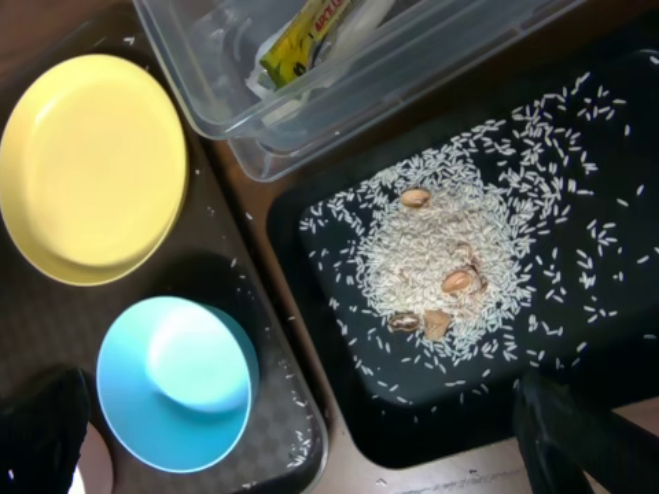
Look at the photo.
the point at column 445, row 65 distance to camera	29 cm
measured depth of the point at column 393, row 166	31 cm
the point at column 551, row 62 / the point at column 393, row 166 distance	11 cm
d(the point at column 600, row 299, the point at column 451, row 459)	14 cm
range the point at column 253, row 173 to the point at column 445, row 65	15 cm
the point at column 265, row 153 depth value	33 cm
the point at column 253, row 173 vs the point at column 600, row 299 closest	the point at column 600, row 299
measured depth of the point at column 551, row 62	29 cm
